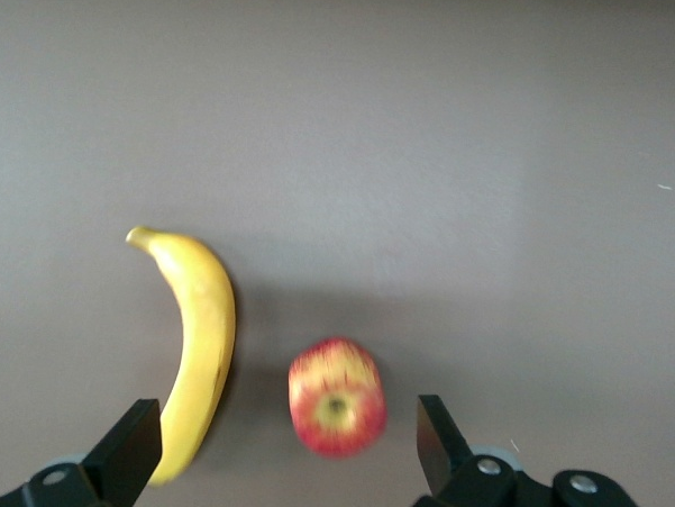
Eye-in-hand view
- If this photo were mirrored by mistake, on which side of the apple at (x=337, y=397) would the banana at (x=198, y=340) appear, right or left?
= right
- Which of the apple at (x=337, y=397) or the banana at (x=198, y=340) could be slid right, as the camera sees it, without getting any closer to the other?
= the apple
